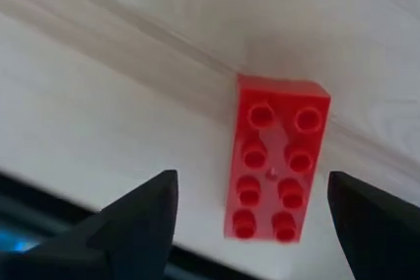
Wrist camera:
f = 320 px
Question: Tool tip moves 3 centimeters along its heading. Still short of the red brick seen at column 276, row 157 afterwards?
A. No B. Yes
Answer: A. No

